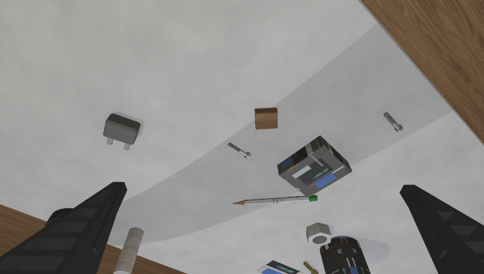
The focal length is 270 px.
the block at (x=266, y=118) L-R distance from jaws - right: 21 mm
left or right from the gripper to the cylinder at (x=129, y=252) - left
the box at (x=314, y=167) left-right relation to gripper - right
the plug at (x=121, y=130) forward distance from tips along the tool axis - 198 mm
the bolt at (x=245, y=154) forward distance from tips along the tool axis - 213 mm
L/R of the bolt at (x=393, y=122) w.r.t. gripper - right
